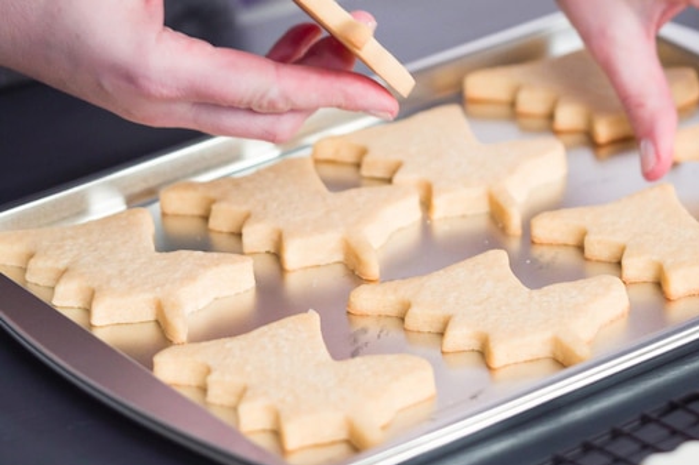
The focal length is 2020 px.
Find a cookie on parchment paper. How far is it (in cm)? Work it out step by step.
Pixel: (300, 384)
Edges: (154, 362), (430, 398)
Apparent size = sqrt((430 - 154)^2 + (398 - 362)^2) = 278 px
True size: about 8.5 cm
Depth = focal length * true size / apparent size = 2020 * 8.5 / 278 = 61.8 cm
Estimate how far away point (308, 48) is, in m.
0.745
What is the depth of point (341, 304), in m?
0.678
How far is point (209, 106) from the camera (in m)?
0.677
